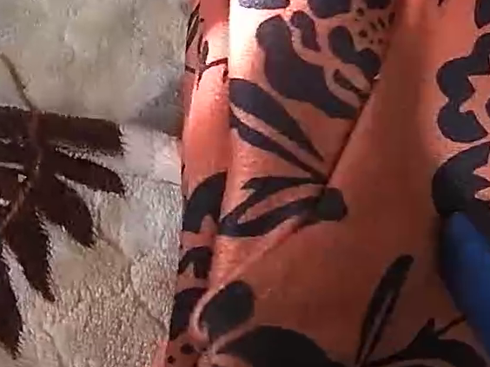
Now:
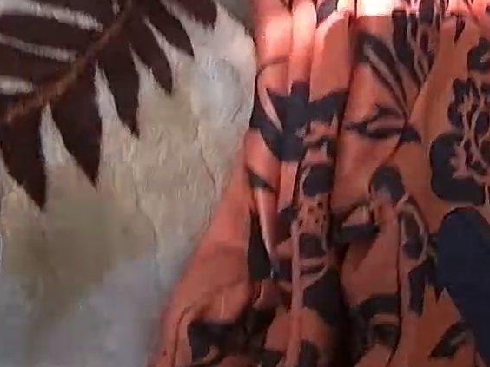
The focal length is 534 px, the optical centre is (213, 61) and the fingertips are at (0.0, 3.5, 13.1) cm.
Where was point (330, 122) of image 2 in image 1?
[200, 225]
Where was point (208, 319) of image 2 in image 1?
out of view
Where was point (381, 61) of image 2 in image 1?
[251, 111]
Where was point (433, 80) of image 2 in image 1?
[387, 89]
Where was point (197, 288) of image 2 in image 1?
out of view
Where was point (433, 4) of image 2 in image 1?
out of view
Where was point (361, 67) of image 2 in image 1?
[233, 131]
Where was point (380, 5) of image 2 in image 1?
[244, 32]
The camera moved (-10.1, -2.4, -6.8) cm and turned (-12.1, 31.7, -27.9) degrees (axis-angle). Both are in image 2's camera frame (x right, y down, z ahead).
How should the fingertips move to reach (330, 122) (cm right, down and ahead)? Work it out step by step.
In image 1: (200, 225)
Lens distortion: small
With the camera's turn undone = (200, 225) rotated by (12.1, -31.7, 27.9) degrees = (-183, 21)
Shift in x = -183 − 330 = -513 px
Pixels from centre = -183 − 213 = -396 px
Depth = (focal length × move right − pixels from centre × move ahead) / shift = (534 × (-10.1) − (-396) × (-6.8)) / (-513) = (-5393.4 − 2692.8) / (-513) = -8086.2 / (-513) = 15.8 cm
Right of the camera = (x − centre x) × depth / focal length = (330 − 213) × 15.8 / 534 = 3.5 cm
Down from the camera = (y − centre y) × depth / focal length = (122 − 61) × 15.8 / 534 = 1.8 cm
From the fingertips = (right, down, depth) − fingertips = (3.5, 1.8, 15.8) − (0.0, 3.5, 13.1) = (3.5, -1.7, 2.7) cm
Would the fingertips close on that exact spot? no
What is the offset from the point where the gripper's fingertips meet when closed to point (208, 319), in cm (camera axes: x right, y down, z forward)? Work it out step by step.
In image 1: out of view, so can't triangulate
Estimated depth ≈ 13.6 cm
Right of the camera ≈ -0.1 cm
Down from the camera ≈ 7.2 cm
From the fingertips = (right, down, depth) − fingertips = (-0.1, 7.2, 13.6) − (0.0, 3.5, 13.1) = (-0.1, 3.7, 0.5) cm
Would the fingertips close on that exact spot? no
